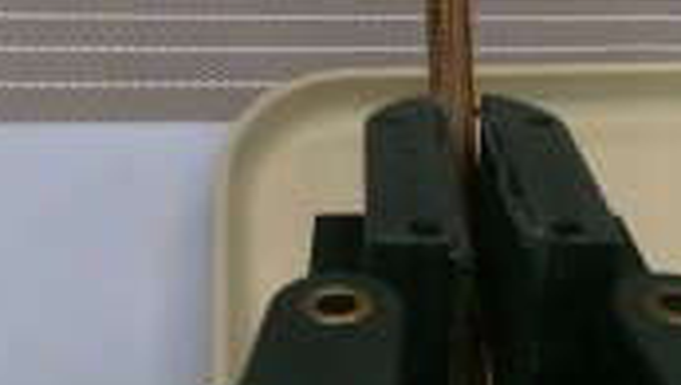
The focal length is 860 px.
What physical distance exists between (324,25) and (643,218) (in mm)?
102

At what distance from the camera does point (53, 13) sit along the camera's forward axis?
0.239 meters

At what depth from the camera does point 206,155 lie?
21.6 centimetres

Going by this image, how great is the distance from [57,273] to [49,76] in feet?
0.195

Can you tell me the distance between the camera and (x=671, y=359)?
65mm

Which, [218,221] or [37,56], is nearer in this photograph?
[218,221]

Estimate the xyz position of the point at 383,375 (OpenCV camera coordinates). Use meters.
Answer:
(0.003, 0.013, 0.064)

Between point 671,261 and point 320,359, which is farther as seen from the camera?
point 671,261

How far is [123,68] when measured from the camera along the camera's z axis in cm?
22.9

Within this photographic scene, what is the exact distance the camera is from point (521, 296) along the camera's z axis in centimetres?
8.1

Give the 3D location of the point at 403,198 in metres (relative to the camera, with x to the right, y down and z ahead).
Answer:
(0.006, 0.000, 0.083)

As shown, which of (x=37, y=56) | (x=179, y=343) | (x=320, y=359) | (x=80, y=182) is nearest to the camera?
(x=320, y=359)

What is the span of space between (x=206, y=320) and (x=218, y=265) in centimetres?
1.5

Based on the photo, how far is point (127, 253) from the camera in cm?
19.9

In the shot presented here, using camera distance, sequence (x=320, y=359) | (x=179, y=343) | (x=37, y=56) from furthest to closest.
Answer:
(x=37, y=56) > (x=179, y=343) > (x=320, y=359)

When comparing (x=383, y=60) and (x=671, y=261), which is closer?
(x=671, y=261)

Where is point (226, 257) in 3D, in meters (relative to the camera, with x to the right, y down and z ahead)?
(-0.024, 0.014, 0.187)

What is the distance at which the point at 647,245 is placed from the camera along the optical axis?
20.7 centimetres

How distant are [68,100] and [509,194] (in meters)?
0.164

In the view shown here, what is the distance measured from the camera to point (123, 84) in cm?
22.7

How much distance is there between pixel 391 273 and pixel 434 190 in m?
0.011

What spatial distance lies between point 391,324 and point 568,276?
18 millimetres

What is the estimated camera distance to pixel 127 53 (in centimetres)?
23.3
